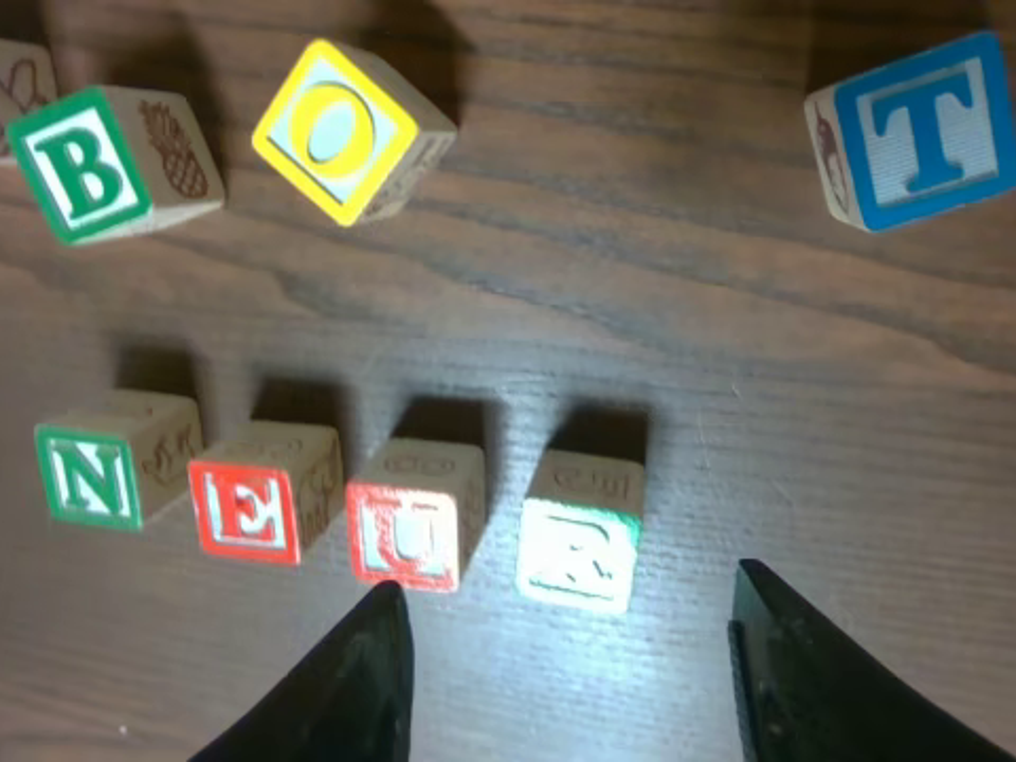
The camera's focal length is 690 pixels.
(1) teleop here, will the green-faced block located at (585, 496) fit between the pads at 1 centimetre open? Write 1 for yes and 0 for no.
Solution: 0
(2) What's the spatial distance between the cube located at (913, 123) and the green-faced block located at (585, 496)? Answer in a sentence.
Solution: The segment joining the cube located at (913, 123) and the green-faced block located at (585, 496) has a length of 10.9 centimetres.
(3) Do you think the green-faced block located at (585, 496) or the cube located at (913, 123) is closer to the camera? Answer in a sentence.
Solution: Comparing how far the green-faced block located at (585, 496) and the cube located at (913, 123) are from the camera, the nearer is the cube.
